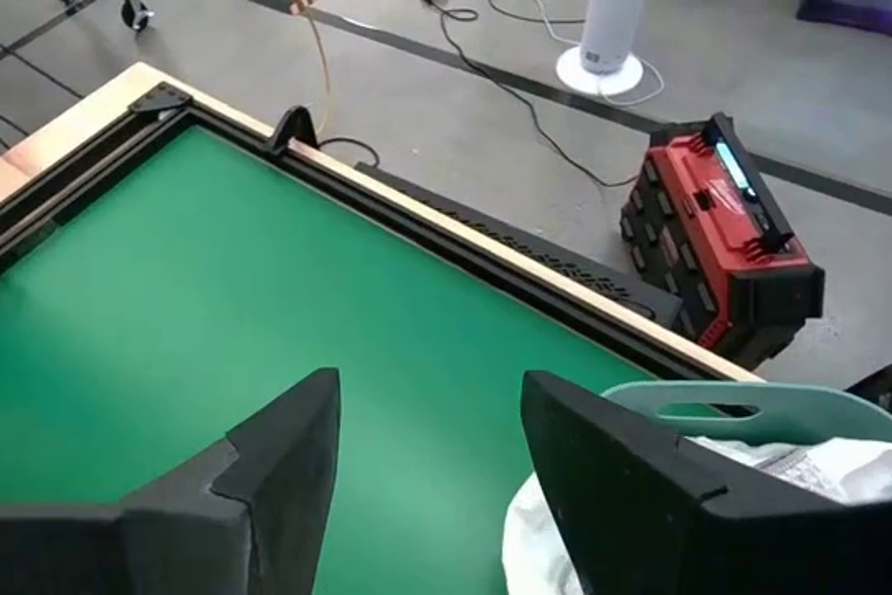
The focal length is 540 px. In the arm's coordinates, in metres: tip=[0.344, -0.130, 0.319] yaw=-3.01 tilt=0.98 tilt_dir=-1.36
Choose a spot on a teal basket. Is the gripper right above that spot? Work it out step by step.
Teal basket: pixel (806, 414)
Going straight down, the gripper lands at: (461, 592)
Gap right in the image ≈ 0.207 m
Gap up in the image ≈ 0.078 m
Image right, in the arm's axes = (cos(yaw), sin(yaw)) = (cos(-3.01), sin(-3.01)) = (-0.991, -0.131)
Image up, in the arm's axes = (-sin(yaw), cos(yaw)) = (0.131, -0.991)
Move = gap right · image right + gap up · image up = 0.207 · (-0.991, -0.131) + 0.078 · (0.131, -0.991) = (-0.195, -0.104) m
New position = tip + move = (0.344, -0.130) + (-0.195, -0.104) = (0.149, -0.234) m
Length of the move = √((-0.195)² + (-0.104)²) = 0.221 m
Lined up (within 0.02 m)? 0.221 ≥ 0.02, so no
